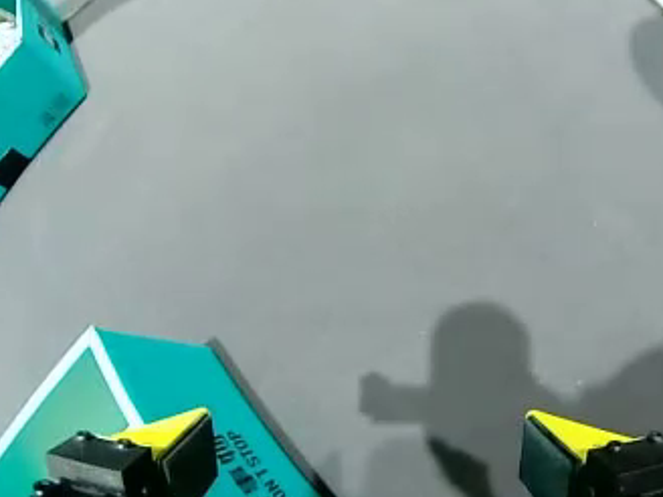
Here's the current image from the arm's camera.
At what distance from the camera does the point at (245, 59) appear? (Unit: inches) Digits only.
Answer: 16.9
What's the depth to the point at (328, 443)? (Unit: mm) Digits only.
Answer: 302
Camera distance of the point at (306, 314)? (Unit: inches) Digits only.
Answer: 13.2
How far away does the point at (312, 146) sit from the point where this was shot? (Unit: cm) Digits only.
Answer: 37.5
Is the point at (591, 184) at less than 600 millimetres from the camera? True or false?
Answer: True
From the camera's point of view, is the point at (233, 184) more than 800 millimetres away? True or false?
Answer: False
